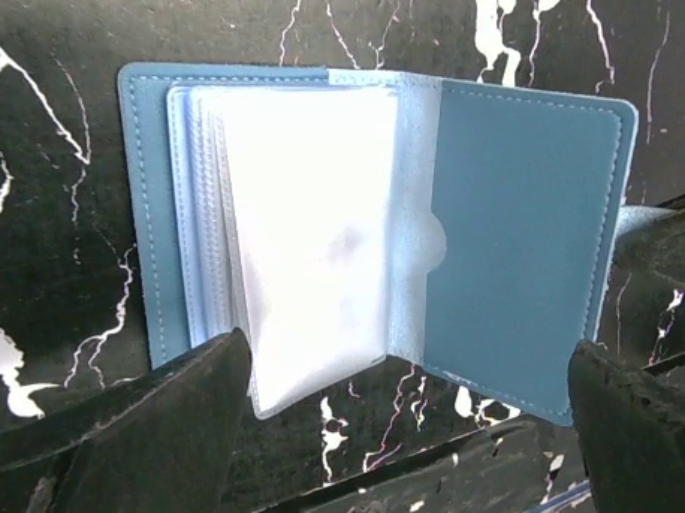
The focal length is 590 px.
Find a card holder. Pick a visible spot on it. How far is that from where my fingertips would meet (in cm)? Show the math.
Where the fingertips would meet: at (405, 349), depth ≈ 14.9 cm
Card holder: at (485, 199), depth ≈ 18.2 cm
Ahead = object depth - fingertip depth = 18.2 - 14.9 = 3.3 cm
Right of the fingertips ≈ 2.4 cm
Down from the fingertips ≈ -4.2 cm
Straight-line distance = √(ahead² + right² + down²) = √(3.3² + 2.4² + (-4.2)²) = 5.9 cm
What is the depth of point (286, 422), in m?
0.221
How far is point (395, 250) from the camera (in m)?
0.205
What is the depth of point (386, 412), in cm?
24.4
